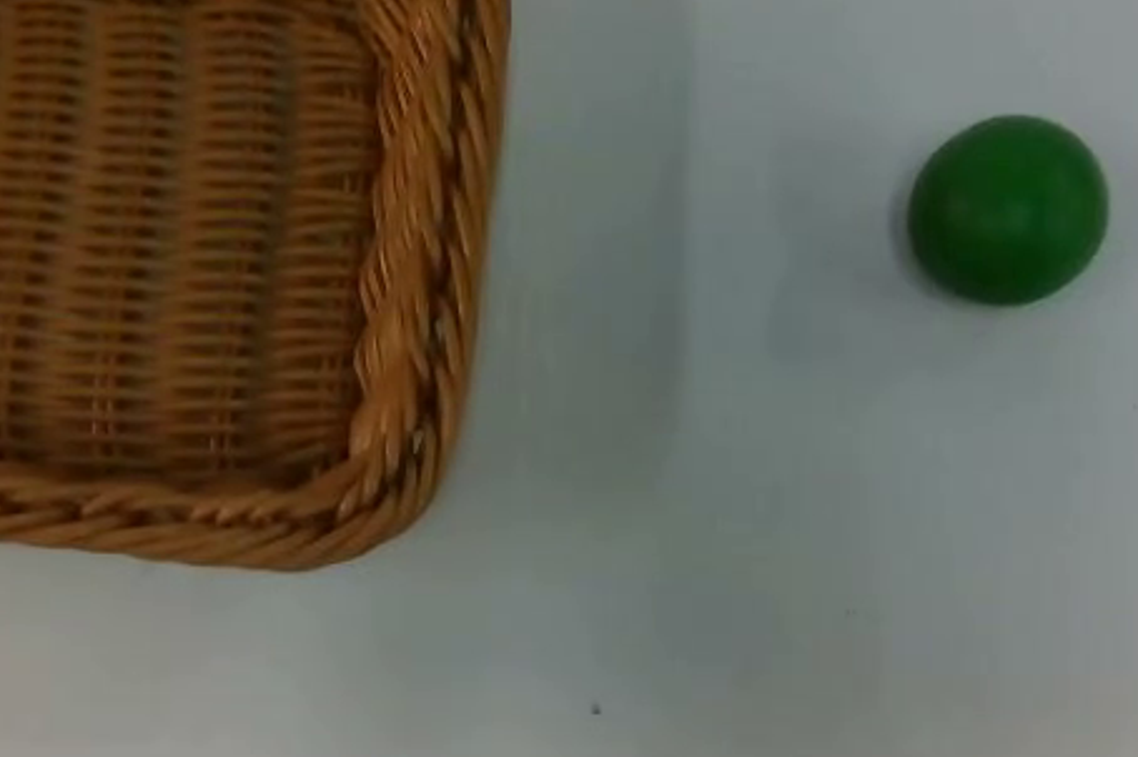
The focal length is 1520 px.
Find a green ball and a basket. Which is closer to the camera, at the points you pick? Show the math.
Green ball: at (1008, 211), depth ≈ 34.1 cm
Basket: at (417, 369), depth ≈ 30.8 cm
Comparison: 30.8 < 34.1
Answer: basket
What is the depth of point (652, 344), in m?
0.375
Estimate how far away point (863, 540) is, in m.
0.359
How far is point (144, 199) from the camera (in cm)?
37.6
